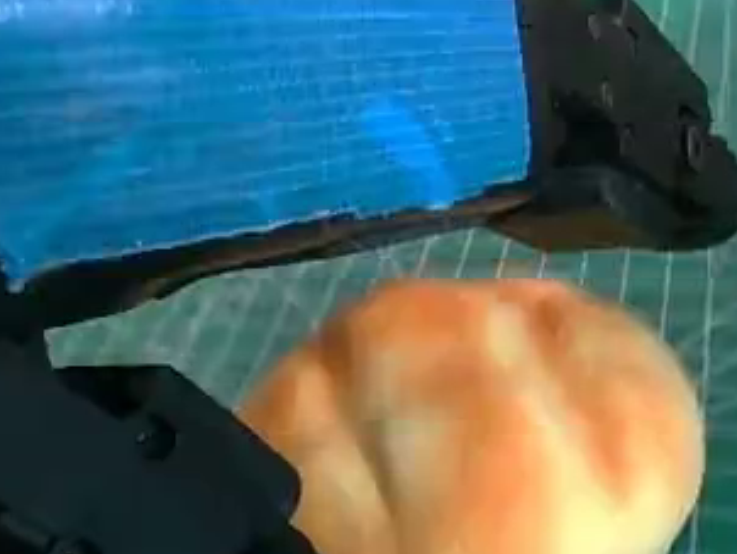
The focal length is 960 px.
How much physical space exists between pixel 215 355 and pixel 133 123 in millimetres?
164

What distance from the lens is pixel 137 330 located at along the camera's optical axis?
0.236 metres

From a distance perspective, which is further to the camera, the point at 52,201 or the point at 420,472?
the point at 420,472

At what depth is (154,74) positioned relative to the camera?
0.064m

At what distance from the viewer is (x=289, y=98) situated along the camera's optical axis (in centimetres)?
6.9

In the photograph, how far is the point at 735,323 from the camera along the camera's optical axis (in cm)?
19.2

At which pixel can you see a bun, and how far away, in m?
(486,467), 0.125 m

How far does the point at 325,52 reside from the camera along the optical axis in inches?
2.78

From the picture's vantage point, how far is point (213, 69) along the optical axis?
0.216 ft

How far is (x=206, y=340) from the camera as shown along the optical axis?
0.228m

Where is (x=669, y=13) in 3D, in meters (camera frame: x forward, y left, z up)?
(0.286, -0.091, 0.080)

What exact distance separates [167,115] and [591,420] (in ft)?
0.282

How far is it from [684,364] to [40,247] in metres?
0.153

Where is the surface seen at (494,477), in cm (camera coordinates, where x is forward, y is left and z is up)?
(12.5, -1.7, -2.7)

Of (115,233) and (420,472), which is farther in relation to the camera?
(420,472)

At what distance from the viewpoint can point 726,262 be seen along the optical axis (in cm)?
20.6

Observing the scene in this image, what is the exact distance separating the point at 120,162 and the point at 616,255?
168mm

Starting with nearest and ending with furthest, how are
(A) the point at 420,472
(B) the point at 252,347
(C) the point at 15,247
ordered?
(C) the point at 15,247 < (A) the point at 420,472 < (B) the point at 252,347
